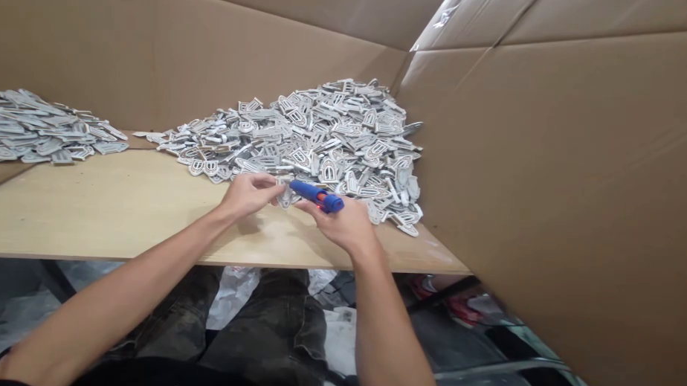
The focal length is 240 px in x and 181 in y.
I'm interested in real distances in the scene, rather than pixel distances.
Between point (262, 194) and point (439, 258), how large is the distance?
0.385 meters

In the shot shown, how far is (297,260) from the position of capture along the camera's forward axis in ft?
1.207

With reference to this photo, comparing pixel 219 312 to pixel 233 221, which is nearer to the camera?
pixel 233 221

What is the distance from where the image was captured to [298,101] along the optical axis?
0.676m

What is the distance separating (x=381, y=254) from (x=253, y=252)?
0.184 metres

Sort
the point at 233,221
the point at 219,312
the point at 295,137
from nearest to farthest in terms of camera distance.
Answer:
the point at 233,221 → the point at 295,137 → the point at 219,312

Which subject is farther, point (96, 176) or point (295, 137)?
point (295, 137)

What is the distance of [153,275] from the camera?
0.678 ft

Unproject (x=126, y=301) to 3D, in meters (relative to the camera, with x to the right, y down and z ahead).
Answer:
(-0.211, 0.147, 0.177)

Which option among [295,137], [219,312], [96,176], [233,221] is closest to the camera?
[233,221]

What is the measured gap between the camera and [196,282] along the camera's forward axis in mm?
373

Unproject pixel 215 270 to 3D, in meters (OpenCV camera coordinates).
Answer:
(-0.262, 0.221, 0.438)

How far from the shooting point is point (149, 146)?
1.707ft

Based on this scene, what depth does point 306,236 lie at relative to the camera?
0.436m

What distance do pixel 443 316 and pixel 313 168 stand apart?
4.299 feet

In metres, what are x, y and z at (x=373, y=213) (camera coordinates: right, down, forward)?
(0.060, 0.060, 0.564)

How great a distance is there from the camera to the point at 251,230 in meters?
0.389

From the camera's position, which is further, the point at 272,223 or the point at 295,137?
the point at 295,137

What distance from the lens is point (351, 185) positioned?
58.7 centimetres

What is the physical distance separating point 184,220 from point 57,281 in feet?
1.517

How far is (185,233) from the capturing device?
9.99 inches

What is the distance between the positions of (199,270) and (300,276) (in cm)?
29.9

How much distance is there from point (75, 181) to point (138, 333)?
0.368m
